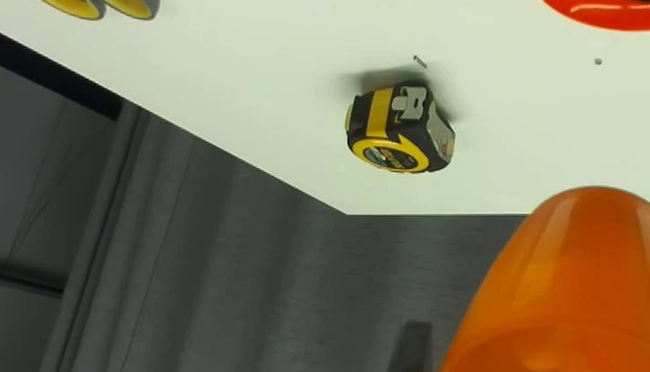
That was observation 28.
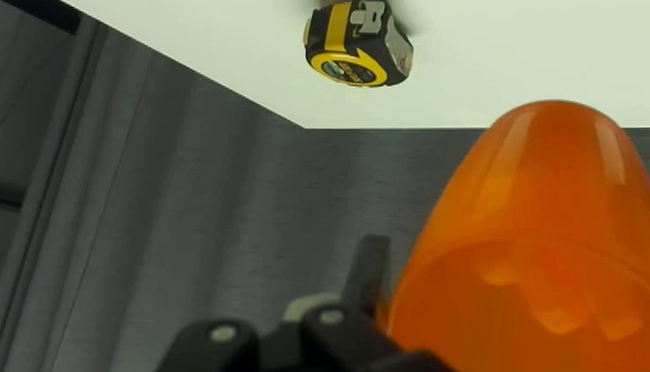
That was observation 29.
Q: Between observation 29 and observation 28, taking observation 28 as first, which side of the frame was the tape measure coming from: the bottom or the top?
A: the bottom
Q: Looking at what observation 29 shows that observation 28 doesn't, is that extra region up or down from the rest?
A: down
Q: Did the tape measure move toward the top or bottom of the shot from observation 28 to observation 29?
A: top
